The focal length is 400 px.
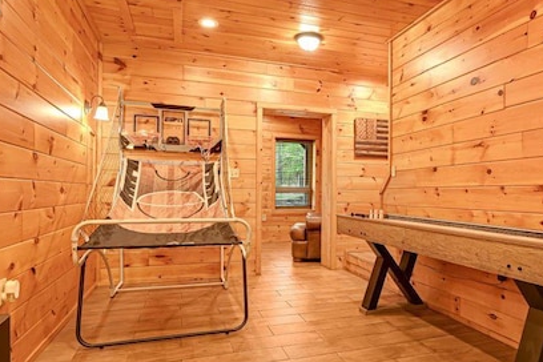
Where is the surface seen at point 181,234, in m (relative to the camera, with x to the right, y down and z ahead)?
(-0.59, 0.37, 2.78)

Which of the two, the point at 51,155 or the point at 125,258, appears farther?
the point at 125,258

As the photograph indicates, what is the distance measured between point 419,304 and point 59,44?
3.27 meters

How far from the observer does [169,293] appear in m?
3.86

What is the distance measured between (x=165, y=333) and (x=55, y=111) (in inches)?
64.8

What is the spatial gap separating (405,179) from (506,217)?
1164mm

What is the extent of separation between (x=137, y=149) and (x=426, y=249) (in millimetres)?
3030

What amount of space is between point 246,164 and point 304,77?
1246 millimetres

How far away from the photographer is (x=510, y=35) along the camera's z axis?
2288 mm

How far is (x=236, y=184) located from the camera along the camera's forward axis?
4.51 m

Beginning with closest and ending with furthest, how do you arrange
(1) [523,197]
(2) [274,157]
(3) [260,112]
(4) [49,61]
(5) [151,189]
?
(1) [523,197], (4) [49,61], (5) [151,189], (3) [260,112], (2) [274,157]

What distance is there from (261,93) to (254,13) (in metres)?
1.26

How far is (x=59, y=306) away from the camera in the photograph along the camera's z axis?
292 centimetres

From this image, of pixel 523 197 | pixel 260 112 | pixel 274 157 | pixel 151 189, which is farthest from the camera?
pixel 274 157

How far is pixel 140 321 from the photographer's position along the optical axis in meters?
3.05

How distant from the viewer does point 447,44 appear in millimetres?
2870

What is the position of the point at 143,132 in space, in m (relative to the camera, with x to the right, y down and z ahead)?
(-1.27, -0.49, 4.25)

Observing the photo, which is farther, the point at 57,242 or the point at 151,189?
the point at 151,189

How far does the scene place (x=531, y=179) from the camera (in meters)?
2.08

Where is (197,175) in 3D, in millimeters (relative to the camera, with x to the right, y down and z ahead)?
(-658, -53, 3801)

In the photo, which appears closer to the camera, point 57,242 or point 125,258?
point 57,242

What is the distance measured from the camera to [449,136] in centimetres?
280

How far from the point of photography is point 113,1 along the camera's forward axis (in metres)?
3.37
